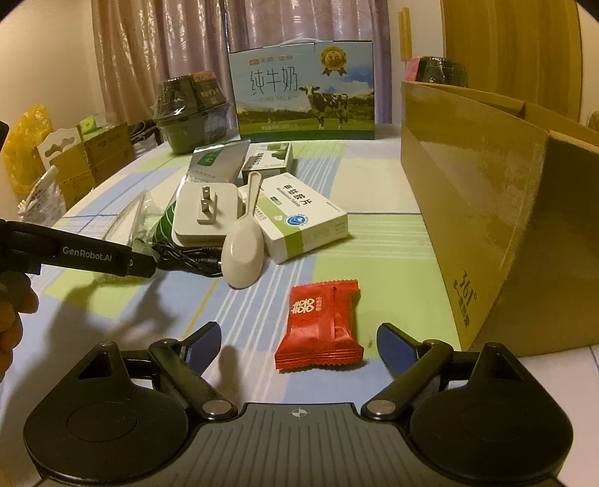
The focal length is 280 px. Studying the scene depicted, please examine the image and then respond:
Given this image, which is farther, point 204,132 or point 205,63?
point 205,63

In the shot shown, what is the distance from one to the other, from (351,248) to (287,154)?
192mm

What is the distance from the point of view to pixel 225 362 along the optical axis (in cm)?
15.5

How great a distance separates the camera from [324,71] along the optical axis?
16.60 inches

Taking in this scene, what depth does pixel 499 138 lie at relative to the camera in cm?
9.2

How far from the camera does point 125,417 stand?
0.147ft

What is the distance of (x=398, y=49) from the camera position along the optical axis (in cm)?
88.2

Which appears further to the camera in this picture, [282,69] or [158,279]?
[282,69]

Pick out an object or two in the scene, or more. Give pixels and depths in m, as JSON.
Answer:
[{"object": "plug", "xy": [206, 217], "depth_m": 0.223}, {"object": "open cardboard box", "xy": [494, 210], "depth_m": 0.105}, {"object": "red candy packet", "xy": [320, 326], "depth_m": 0.148}]

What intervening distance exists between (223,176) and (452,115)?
0.228m

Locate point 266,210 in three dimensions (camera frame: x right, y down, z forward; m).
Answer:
(-0.029, -0.044, 0.250)

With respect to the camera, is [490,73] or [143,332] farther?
[490,73]

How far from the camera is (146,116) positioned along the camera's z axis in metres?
1.433

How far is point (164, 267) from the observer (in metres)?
0.231

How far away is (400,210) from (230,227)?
173 millimetres

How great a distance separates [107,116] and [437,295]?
1618 mm

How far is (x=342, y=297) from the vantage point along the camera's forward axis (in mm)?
166

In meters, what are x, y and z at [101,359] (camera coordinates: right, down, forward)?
(-0.059, 0.030, 0.065)
